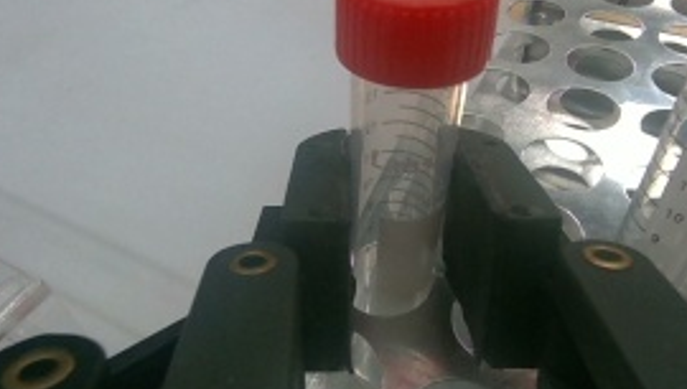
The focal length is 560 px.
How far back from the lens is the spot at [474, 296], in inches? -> 3
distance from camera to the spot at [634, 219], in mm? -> 93
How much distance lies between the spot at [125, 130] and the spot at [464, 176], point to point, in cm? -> 22
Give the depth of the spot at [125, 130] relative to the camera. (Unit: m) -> 0.26
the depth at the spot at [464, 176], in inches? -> 3
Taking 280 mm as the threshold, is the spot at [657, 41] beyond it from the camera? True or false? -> false
